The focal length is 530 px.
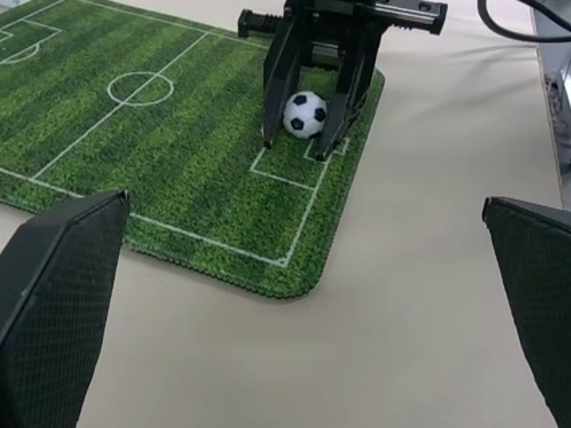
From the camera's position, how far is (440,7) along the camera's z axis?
0.248 metres

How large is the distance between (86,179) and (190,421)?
0.107 m

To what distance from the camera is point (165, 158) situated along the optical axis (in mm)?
219

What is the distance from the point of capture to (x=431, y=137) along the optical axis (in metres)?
0.264

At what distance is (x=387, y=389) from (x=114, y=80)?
20.0 centimetres

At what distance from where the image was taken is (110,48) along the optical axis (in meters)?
0.292

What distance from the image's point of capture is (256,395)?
14.4 cm

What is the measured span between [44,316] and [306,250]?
12.6 centimetres

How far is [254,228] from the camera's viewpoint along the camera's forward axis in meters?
0.193

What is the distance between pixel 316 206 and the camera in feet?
0.680

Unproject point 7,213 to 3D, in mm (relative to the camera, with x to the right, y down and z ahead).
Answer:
(-98, 0, 183)

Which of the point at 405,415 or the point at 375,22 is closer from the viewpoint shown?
the point at 405,415

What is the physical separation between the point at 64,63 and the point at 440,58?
0.234 meters

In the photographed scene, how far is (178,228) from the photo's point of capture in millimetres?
187

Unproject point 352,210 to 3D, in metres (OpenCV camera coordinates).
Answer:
(0.026, -0.001, 0.210)

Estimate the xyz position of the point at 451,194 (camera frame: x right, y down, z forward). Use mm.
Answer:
(71, -8, 228)

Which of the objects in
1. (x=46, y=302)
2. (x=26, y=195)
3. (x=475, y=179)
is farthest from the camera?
(x=475, y=179)

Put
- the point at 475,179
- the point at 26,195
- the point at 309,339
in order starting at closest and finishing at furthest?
the point at 309,339, the point at 26,195, the point at 475,179

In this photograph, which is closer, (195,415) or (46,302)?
(46,302)

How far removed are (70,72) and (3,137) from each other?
64 mm

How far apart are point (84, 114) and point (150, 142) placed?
38 millimetres

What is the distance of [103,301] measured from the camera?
92 mm

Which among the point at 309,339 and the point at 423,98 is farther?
the point at 423,98
